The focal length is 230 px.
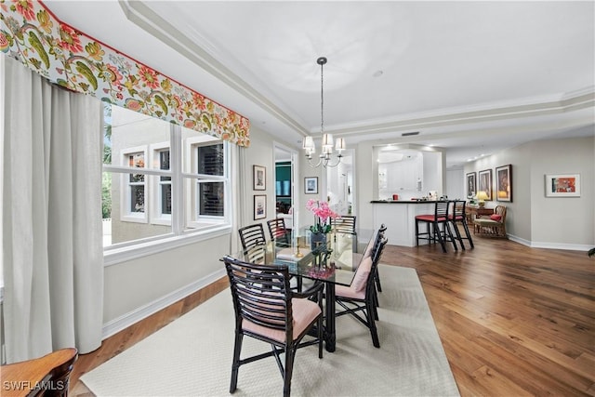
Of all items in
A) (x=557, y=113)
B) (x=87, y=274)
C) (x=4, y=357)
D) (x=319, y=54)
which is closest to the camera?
(x=4, y=357)

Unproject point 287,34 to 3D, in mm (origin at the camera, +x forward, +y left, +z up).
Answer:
(2137, 91, 1527)

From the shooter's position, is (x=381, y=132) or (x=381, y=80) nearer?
(x=381, y=80)

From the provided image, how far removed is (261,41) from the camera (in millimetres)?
2221

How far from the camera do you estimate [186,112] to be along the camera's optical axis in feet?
8.80

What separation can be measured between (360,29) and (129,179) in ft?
9.71

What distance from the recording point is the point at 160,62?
2.18 meters

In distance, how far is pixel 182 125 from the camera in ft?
8.84

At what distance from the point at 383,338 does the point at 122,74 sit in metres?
3.28

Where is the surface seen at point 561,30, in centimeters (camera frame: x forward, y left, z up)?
(212, -245, 156)

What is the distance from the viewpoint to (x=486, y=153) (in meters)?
6.97

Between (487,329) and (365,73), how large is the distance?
2999 millimetres

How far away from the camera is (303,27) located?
204 cm

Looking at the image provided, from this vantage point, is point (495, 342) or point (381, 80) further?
point (381, 80)

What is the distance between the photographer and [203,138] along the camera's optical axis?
3.43m

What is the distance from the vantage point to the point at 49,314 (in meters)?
1.60

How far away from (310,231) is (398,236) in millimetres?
3604

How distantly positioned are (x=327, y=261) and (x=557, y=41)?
10.3 ft

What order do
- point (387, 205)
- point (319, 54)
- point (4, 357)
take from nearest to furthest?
point (4, 357) < point (319, 54) < point (387, 205)

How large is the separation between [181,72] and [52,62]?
983 mm

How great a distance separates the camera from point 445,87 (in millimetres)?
3289

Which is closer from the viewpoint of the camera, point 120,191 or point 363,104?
point 120,191

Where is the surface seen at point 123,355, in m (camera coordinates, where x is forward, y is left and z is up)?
(1.80, 1.37, -1.24)
